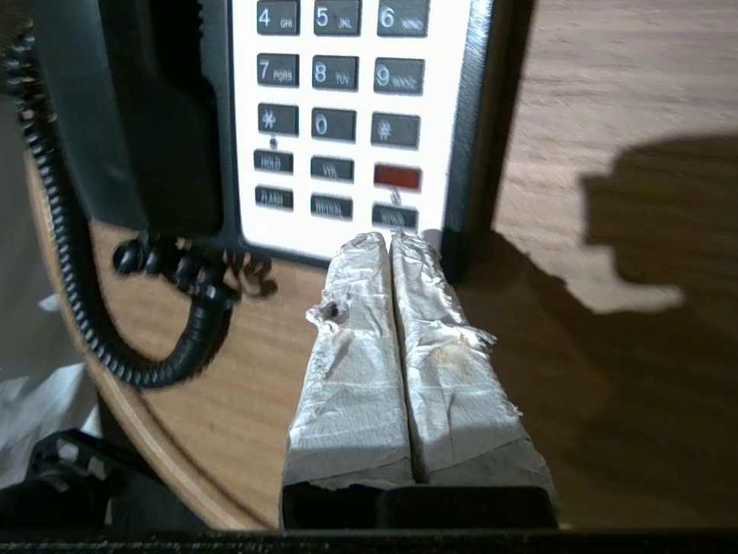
What's the 3D distance the surface at <123, 475> to the surface at <646, 338>? Report lengths in inches. Tell me briefly.
Answer: Looks like 19.7 inches.
distance the surface at <283, 359> and the surface at <20, 372>
Report lengths in inches. Tell me briefly.
Answer: About 20.5 inches.
Going by depth from the camera, is the surface at <20, 372> the nearer one relative to the surface at <290, 247>? Return a boolean.
Answer: false
Give me the depth of the surface at <123, 475>. Report lengths in inches. Tell me briefly.
Answer: Around 19.2 inches.
I'm checking: the surface at <283, 359> further than 13 inches from the camera? Return a boolean.
Answer: false
Range to the surface at <646, 338>? Report lengths in inches. Tell me briefly.
Answer: Approximately 6.8 inches.
Is the surface at <433, 284> less than 3 inches away from where the picture was taken? Return a boolean.
Answer: false
